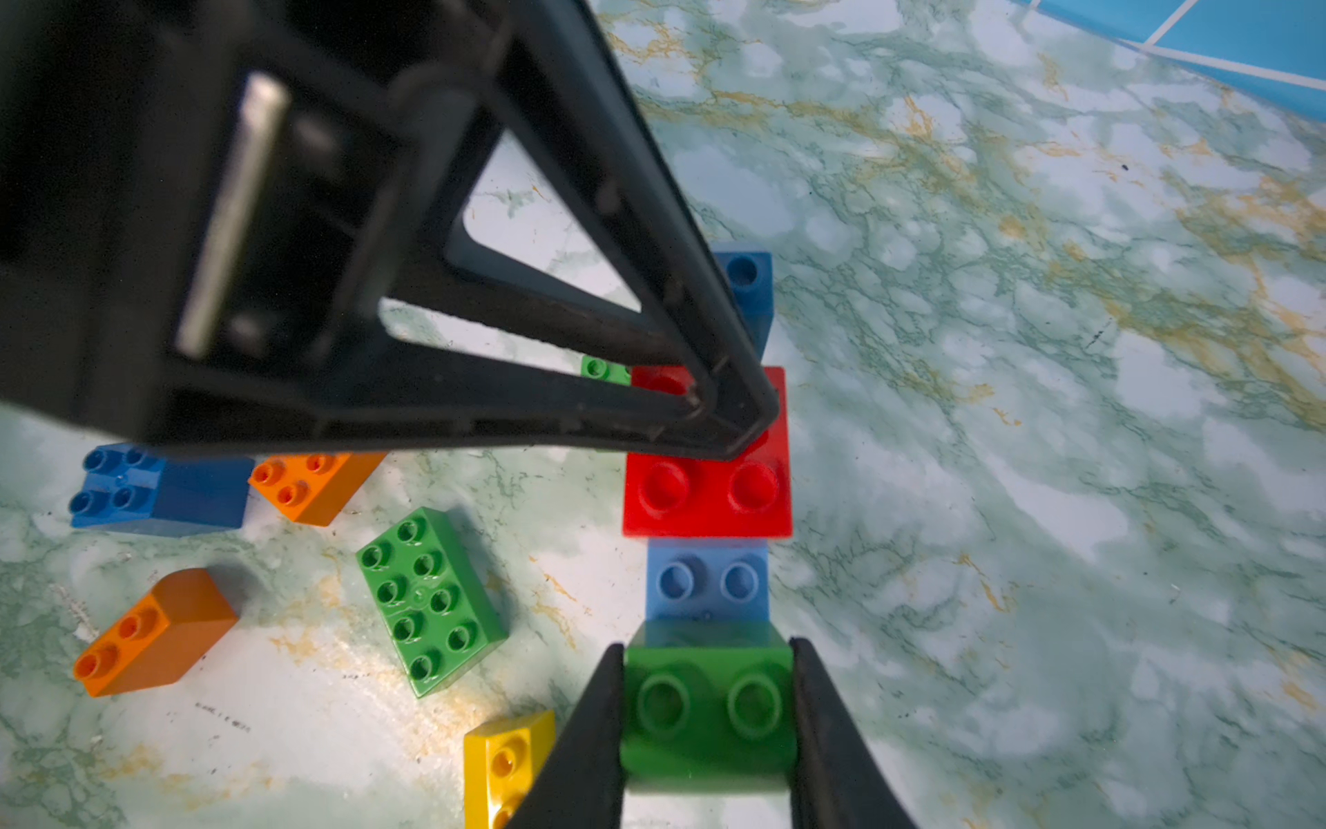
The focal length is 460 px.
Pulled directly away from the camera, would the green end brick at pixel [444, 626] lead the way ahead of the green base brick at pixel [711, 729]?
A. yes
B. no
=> A.
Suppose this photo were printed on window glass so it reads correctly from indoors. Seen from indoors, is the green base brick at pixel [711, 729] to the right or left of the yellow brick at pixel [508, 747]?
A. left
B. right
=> B.
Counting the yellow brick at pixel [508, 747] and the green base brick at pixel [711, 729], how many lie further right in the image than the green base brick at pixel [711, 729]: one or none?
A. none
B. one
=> A.
